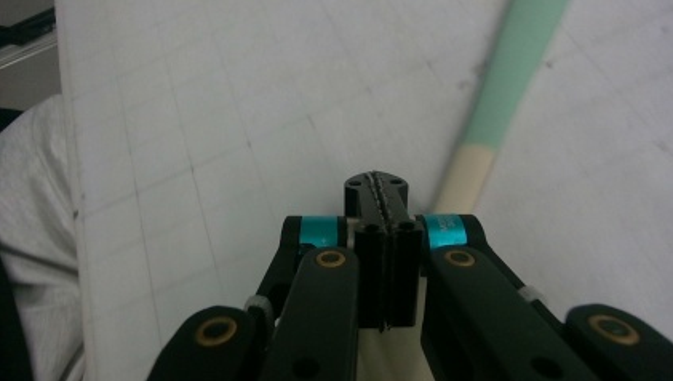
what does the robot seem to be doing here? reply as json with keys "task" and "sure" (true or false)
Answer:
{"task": "possibly reaching for or handling the long green and cream object on the table", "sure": false}
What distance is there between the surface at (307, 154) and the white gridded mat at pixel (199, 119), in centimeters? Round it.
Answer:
About 5 centimeters, straight-line.
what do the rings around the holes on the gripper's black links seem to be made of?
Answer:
they look like a brassy, gold-coloured metal.
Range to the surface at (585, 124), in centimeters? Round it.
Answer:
Roughly 11 centimeters from the viewpoint.
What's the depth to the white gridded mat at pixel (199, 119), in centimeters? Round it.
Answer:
It's roughly 13 centimeters from the lens.
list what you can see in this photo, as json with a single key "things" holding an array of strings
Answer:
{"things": ["black gripper with teal parts", "white surface with grid lines", "long light green and cream object", "grey fabric at the left edge"]}
